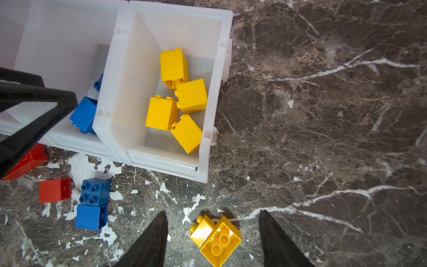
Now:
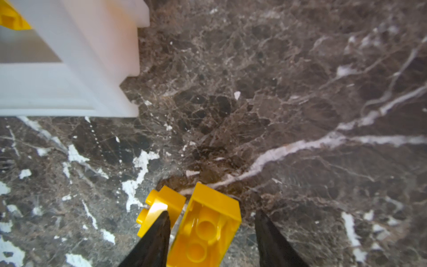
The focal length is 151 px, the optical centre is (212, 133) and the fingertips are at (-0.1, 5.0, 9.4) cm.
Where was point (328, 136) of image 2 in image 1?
[288, 207]
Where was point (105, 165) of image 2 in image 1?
[177, 196]
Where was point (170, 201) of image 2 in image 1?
[209, 223]
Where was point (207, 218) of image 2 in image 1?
[225, 234]
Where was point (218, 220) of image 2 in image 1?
[231, 236]
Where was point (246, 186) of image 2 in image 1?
[246, 224]
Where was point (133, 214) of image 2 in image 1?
[185, 227]
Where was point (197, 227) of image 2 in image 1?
[220, 238]
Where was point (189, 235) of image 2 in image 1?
[215, 241]
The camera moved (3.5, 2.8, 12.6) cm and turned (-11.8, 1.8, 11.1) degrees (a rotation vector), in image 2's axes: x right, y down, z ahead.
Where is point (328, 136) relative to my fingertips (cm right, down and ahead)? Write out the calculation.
Same point in image 1: (288, 207)
Lens distortion: small
Corrected for the turn = (288, 207) rotated by (11.8, -1.8, -11.1) degrees = (286, 157)
Shift in x = 286 - 328 = -42 px
Pixels from centre = 286 - 212 = 74 px
Depth = (focal length * move right - pixels from centre * move ahead) / shift = (151 * 3.5 - 74 * 12.6) / (-42) = (528.5 - 932.4) / (-42) = -403.9 / (-42) = 9.6 cm
Right of the camera = (x - centre x) * depth / focal length = (328 - 212) * 9.6 / 151 = 7.4 cm
Down from the camera = (y - centre y) * depth / focal length = (136 - 133) * 9.6 / 151 = 0.2 cm
From the fingertips = (right, down, depth) - fingertips = (7.4, 0.2, 9.6) - (-0.1, 5.0, 9.4) = (7.5, -4.8, 0.2) cm
If I closed now, would that point be between the fingertips? no
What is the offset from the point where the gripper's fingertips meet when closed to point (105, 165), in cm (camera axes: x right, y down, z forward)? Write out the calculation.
Same point in image 1: (177, 196)
Lens distortion: small
Corrected for the turn = (177, 196) rotated by (11.8, -1.8, -11.1) degrees = (184, 168)
Shift in x = 184 - 105 = 79 px
Pixels from centre = 184 - 212 = -28 px
Depth = (focal length * move right - pixels from centre * move ahead) / shift = (151 * 3.5 - (-28) * 12.6) / 79 = (528.5 - (-352.8)) / 79 = 881.3 / 79 = 11.2 cm
Right of the camera ~ -8.0 cm
Down from the camera ~ 2.2 cm
From the fingertips = (right, down, depth) - fingertips = (-8.0, 2.2, 11.2) - (-0.1, 5.0, 9.4) = (-7.9, -2.8, 1.8) cm
If I closed now, would that point be between the fingertips? no
